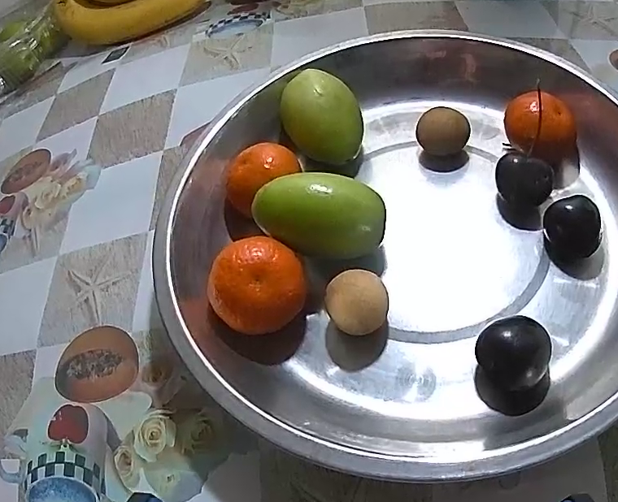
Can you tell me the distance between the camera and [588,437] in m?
0.131

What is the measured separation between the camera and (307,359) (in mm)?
204

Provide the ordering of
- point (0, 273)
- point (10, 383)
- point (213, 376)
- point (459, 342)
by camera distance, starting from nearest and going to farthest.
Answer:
point (213, 376)
point (459, 342)
point (10, 383)
point (0, 273)

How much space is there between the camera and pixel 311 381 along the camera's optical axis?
0.197 meters

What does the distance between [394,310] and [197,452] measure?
0.103m

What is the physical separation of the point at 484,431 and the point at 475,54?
0.201 m

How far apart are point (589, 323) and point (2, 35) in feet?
2.152

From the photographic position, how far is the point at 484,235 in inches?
8.58

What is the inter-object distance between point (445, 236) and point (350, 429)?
0.324 ft

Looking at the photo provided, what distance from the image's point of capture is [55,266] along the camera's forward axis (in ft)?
0.912

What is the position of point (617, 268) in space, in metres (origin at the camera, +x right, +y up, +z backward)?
(0.135, -0.002, -0.190)

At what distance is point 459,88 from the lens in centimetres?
26.4

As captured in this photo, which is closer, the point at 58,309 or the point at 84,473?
the point at 84,473

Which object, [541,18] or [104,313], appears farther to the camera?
[541,18]

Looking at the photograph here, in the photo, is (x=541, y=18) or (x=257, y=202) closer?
(x=257, y=202)

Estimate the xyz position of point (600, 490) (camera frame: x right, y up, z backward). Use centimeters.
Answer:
(10.8, -8.4, -14.5)

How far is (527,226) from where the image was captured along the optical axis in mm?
215

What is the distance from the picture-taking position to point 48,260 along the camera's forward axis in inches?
11.16

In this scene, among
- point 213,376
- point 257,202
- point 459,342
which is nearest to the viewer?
point 213,376

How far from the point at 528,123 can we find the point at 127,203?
22.4 cm

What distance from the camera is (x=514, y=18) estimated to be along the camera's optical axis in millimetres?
312

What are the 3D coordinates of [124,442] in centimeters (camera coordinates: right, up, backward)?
(-8.6, -8.3, -20.4)

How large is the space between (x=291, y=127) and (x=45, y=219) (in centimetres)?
18.1
